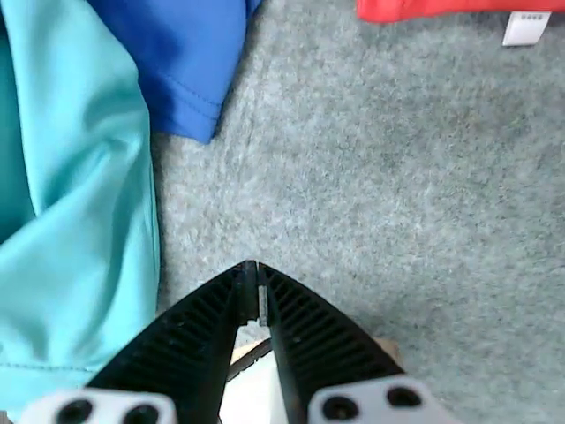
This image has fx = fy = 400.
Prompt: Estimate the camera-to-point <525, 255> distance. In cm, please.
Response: About 21.3 cm

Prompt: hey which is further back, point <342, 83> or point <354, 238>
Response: Point <354, 238>

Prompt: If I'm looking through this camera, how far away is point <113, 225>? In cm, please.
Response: About 18.0 cm

